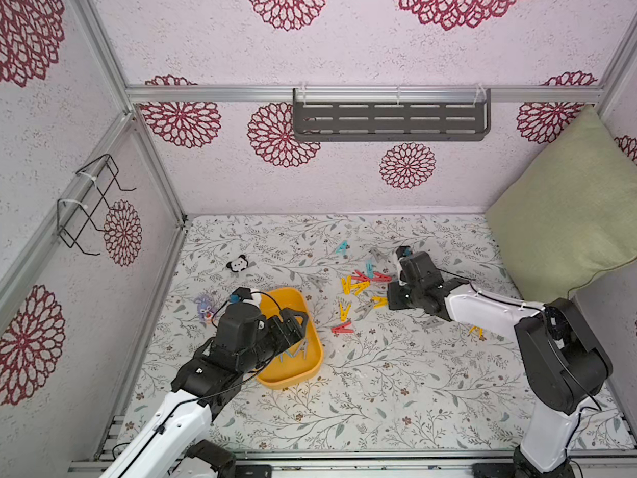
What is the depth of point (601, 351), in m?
0.514
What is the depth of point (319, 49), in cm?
88.4
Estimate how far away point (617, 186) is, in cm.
83.0
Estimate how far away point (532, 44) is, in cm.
88.3
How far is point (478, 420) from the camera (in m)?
0.840
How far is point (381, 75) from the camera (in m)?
0.939
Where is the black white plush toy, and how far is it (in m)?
(237, 265), 1.089 m
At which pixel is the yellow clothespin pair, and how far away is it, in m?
(349, 286), 1.051 m
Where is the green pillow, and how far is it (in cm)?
(585, 206), 86.5 cm
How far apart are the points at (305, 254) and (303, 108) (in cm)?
41.2
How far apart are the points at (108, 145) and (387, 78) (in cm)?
68.0
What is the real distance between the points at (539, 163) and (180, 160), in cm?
102.8
